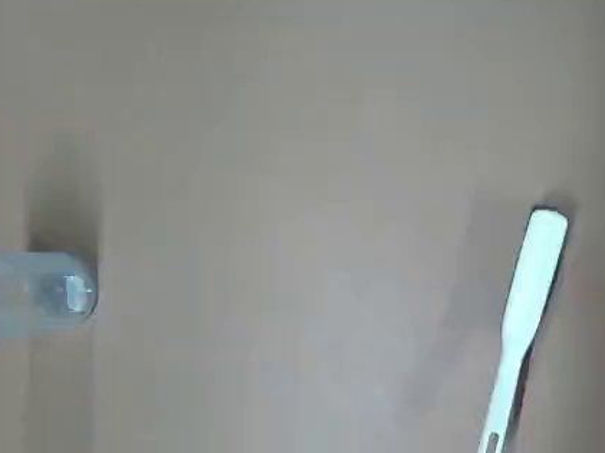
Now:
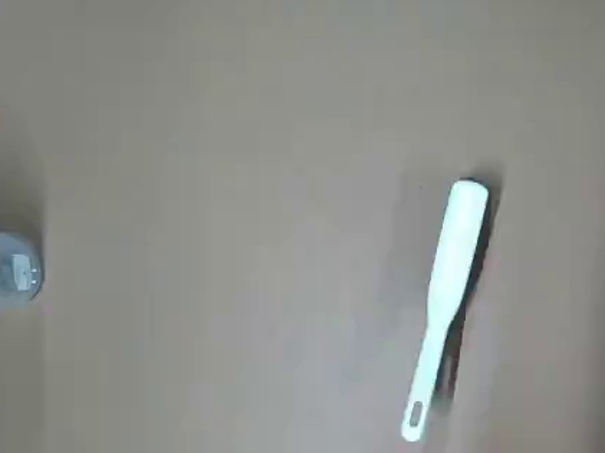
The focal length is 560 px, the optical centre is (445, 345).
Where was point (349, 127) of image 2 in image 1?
[422, 149]
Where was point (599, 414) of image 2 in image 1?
out of view
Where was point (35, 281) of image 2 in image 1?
[89, 301]
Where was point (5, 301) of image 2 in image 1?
[56, 322]
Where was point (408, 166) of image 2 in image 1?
[482, 190]
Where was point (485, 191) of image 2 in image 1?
[563, 220]
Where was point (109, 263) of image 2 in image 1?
[166, 284]
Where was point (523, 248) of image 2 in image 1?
[597, 275]
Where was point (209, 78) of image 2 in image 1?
[277, 96]
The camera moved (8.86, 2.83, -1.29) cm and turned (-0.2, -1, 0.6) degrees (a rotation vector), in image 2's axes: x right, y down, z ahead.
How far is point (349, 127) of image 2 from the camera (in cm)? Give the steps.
Match in image 1: (422, 149)
Lens distortion: small
With the camera's turn undone = (422, 149) rotated by (0.2, 1, -0.6) degrees = (430, 147)
Shift in x = 430 - 349 = 81 px
Pixels from centre = 430 - 445 = -15 px
Depth = (focal length * move right - pixels from centre * move ahead) / shift = (560 * 8.86 - (-15) * (-1.29)) / 81 = (4961.6 - 19.35) / 81 = 4942.25 / 81 = 61.0 cm
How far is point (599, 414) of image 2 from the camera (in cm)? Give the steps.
Match in image 1: out of view, so can't triangulate
Depth by eye: about 64.7 cm
